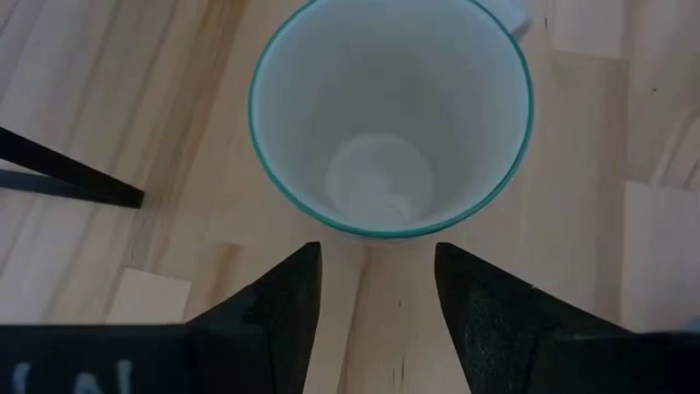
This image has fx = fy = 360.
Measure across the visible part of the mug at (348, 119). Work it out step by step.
True span ≈ 8.4 cm
Edge pixels: (249, 119), (532, 119)
Span in the image = 532 - 249 = 283 px
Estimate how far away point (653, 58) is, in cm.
21.9
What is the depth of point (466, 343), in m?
0.085
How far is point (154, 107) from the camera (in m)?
0.226
